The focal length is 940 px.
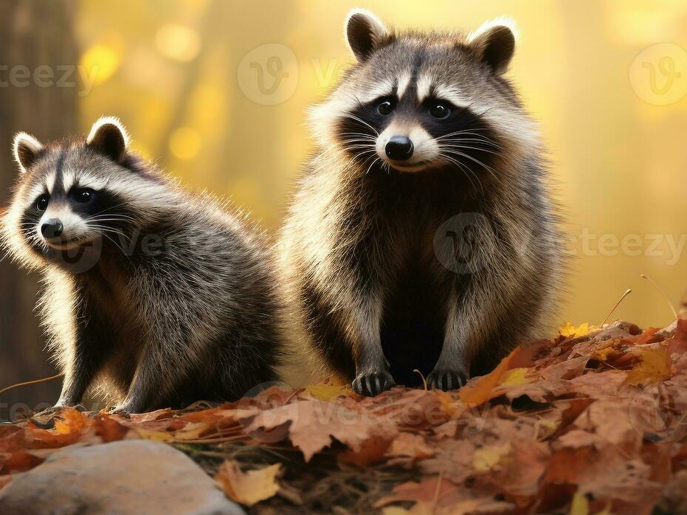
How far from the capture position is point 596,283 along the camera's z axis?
9301mm

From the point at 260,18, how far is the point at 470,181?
17.5 feet

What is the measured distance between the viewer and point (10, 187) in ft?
20.6

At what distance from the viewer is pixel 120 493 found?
295cm

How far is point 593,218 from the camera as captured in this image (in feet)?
30.7

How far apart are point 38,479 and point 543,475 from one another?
63.0 inches

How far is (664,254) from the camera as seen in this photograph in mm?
9132

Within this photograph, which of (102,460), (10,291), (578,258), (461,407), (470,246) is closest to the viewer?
(102,460)

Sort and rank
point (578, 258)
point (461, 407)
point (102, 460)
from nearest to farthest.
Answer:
point (102, 460)
point (461, 407)
point (578, 258)

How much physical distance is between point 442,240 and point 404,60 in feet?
3.20

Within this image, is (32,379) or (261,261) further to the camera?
(32,379)

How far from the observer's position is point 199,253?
17.1 feet

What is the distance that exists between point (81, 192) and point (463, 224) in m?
2.03

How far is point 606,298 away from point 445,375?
4.91 m

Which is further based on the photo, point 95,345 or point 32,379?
point 32,379

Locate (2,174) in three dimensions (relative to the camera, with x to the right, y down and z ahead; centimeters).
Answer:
(-244, -59, 668)

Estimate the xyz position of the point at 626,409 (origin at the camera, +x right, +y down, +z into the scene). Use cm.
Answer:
(100, 54, 337)

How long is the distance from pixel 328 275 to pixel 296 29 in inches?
197

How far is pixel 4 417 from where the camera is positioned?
621cm

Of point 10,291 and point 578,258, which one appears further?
point 578,258

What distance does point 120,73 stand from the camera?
9.37 metres

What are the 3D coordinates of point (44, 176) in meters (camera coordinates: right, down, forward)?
(-1.59, -0.43, 4.99)

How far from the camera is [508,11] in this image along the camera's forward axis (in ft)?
30.6
